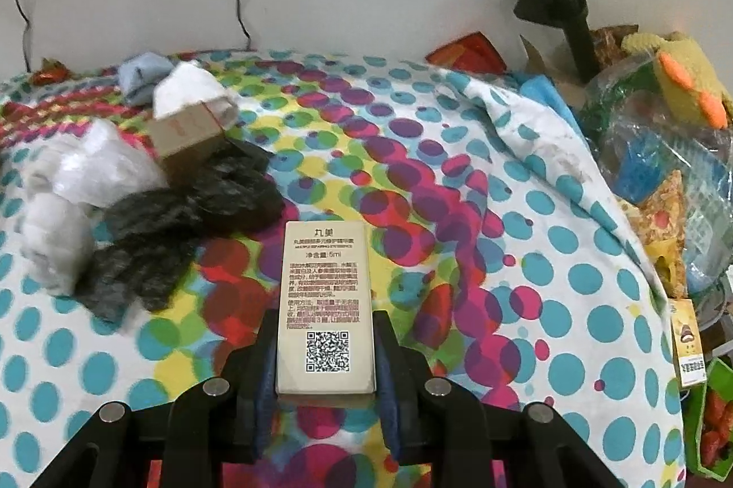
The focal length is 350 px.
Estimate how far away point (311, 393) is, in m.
0.093
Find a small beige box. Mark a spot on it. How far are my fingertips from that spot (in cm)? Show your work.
Where the fingertips would meet: pixel (328, 328), depth: about 12.9 cm
Small beige box: pixel (324, 352), depth: about 9.8 cm
Forward = object depth - fingertip depth = 9.8 - 12.9 = -3.1 cm
Right of the fingertips: about -0.1 cm
Down from the fingertips: about -0.2 cm
Straight-line distance = sqrt(forward^2 + right^2 + down^2) = sqrt((-3.1)^2 + (-0.1)^2 + (-0.2)^2) = 3.1 cm
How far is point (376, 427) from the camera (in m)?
0.136
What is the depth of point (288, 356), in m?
0.098
